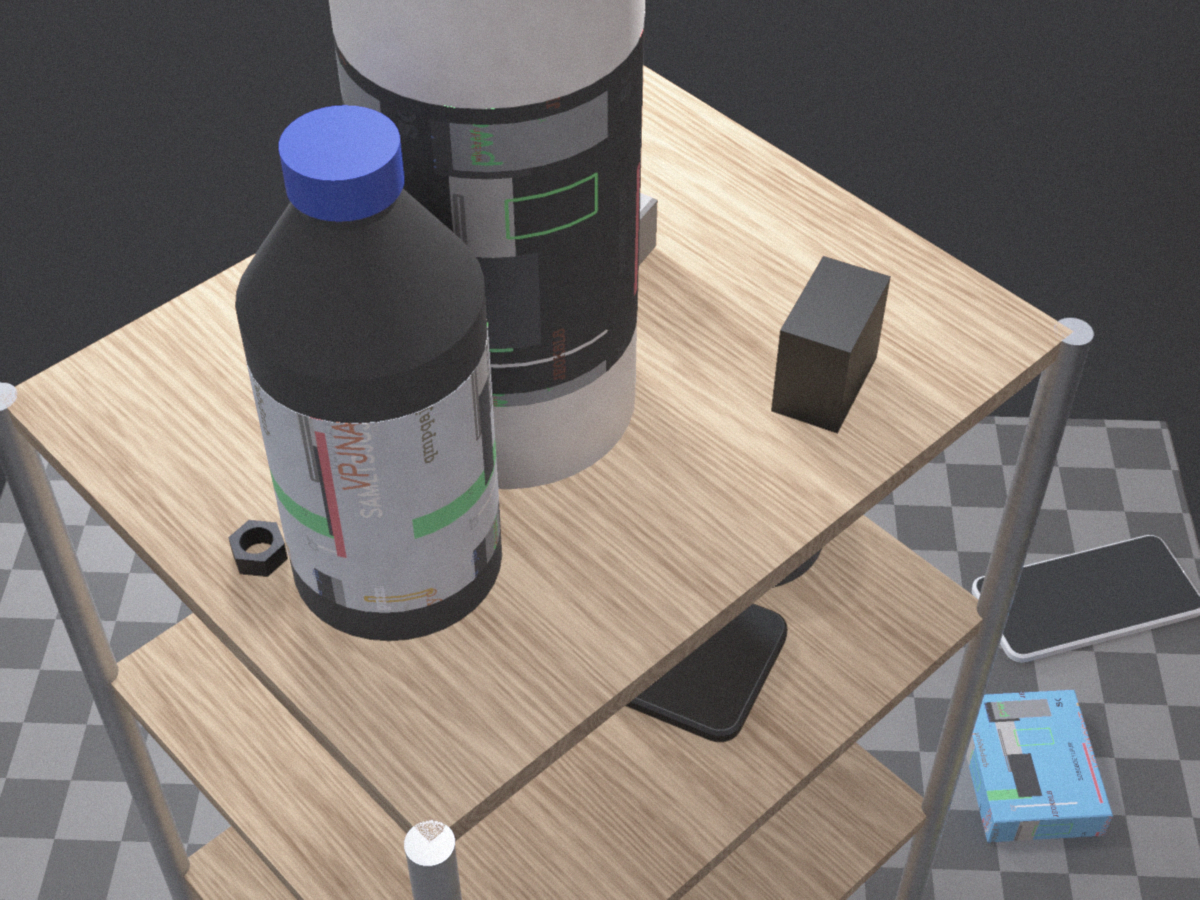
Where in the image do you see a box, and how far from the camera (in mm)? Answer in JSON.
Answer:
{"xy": [1036, 769], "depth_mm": 1058}

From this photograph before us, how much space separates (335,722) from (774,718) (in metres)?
0.253

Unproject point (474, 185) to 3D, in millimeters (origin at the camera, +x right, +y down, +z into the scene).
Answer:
(-35, -73, 468)

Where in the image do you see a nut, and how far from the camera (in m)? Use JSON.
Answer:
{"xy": [255, 537], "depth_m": 0.545}

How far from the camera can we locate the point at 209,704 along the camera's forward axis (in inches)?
27.84

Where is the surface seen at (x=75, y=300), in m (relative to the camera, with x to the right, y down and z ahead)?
(-0.783, -0.223, 2.526)

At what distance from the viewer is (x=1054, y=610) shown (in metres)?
1.162

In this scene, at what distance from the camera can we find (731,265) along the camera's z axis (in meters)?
0.638

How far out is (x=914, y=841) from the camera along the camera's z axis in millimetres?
888

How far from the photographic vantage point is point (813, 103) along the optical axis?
2853 millimetres

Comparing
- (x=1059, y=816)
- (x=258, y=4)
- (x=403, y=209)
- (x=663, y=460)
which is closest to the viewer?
(x=403, y=209)

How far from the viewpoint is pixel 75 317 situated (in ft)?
8.205

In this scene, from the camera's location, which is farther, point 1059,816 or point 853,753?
point 1059,816

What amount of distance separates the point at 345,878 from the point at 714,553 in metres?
0.218

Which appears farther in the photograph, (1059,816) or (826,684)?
(1059,816)

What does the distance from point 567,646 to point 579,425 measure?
0.075 m

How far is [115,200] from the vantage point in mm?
2681

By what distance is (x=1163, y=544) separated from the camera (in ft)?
3.941

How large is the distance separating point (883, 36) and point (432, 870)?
2705 mm
